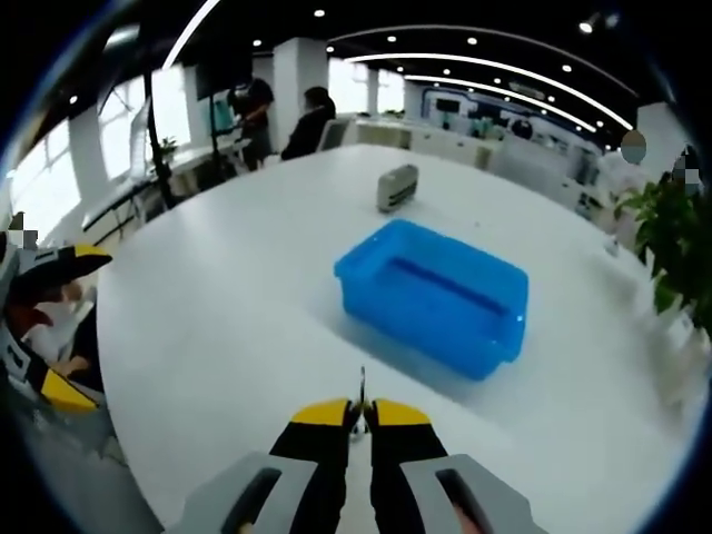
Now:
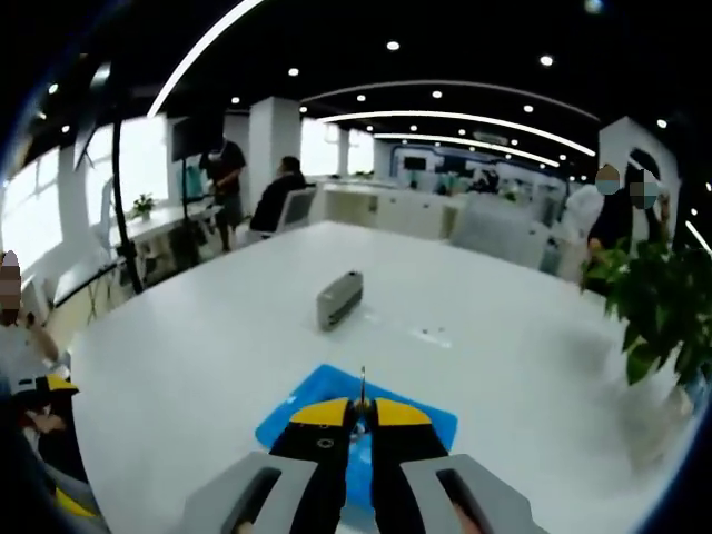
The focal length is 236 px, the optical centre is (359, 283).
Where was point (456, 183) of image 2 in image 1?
[490, 129]
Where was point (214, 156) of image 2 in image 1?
[240, 92]
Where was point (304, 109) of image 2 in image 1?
[331, 49]
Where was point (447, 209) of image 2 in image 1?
[482, 150]
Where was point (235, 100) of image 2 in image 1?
[256, 43]
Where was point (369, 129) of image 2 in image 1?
[400, 70]
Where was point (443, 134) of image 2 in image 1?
[477, 80]
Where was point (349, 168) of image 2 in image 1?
[379, 107]
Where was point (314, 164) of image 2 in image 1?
[343, 102]
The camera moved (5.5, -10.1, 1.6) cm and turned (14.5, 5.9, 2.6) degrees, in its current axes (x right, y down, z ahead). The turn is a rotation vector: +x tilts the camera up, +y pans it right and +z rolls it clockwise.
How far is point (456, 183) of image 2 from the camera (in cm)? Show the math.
Same point in image 1: (490, 129)
Lens distortion: too large to triangulate
Estimated depth ~ 460.0 cm
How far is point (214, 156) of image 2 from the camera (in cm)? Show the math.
Same point in image 1: (240, 92)
Lens distortion: too large to triangulate
Estimated depth ~ 177.7 cm
